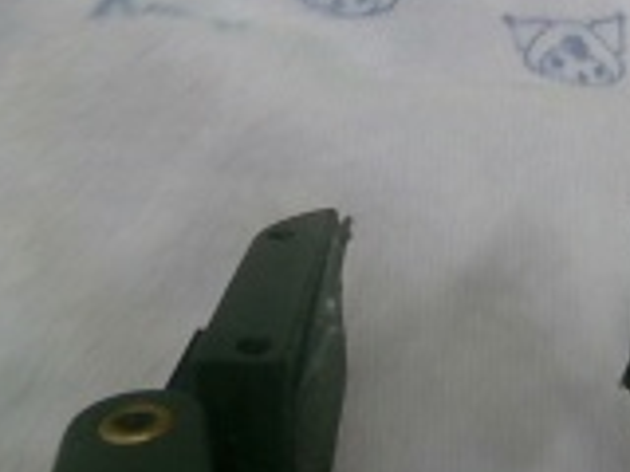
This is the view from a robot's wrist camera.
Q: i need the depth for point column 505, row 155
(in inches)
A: About 6.6 inches.
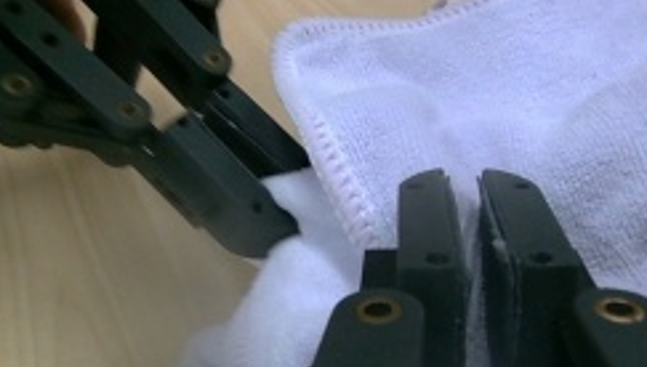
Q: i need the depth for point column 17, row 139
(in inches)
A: About 5.8 inches.
